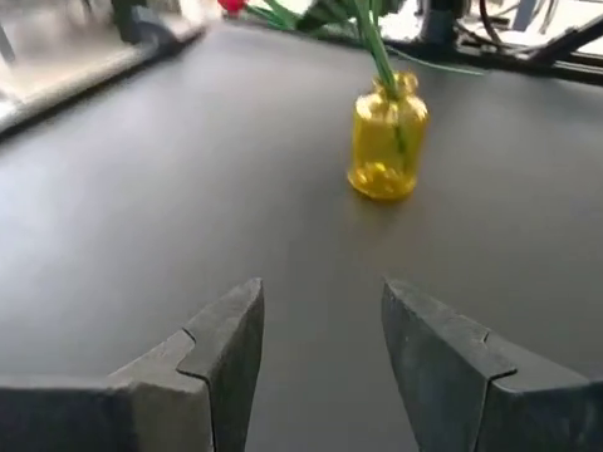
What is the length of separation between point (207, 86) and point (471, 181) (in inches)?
14.09

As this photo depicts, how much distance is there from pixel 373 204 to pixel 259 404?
19.8 cm

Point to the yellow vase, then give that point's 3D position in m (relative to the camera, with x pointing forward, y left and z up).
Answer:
[388,138], at (0.327, -0.069, 0.070)

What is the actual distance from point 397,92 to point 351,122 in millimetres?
151

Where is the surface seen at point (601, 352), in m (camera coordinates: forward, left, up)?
(0.254, -0.185, -0.078)

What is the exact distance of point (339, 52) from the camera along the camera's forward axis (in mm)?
622

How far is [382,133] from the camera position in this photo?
12.82 inches

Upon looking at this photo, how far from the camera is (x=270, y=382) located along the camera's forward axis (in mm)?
240

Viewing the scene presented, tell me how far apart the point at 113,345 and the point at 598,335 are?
31.1 cm

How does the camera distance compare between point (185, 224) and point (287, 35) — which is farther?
point (287, 35)

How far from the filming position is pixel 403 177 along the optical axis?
35.3 centimetres

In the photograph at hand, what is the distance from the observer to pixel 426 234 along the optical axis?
0.331m

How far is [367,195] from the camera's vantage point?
36.8 cm

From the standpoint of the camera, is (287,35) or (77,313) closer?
(77,313)

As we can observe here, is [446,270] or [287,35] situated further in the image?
[287,35]

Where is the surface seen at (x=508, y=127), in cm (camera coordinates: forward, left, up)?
(45.2, -22.7, 10.8)

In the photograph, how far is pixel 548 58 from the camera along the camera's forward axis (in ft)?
1.779

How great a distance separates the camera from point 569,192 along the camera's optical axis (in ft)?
1.210
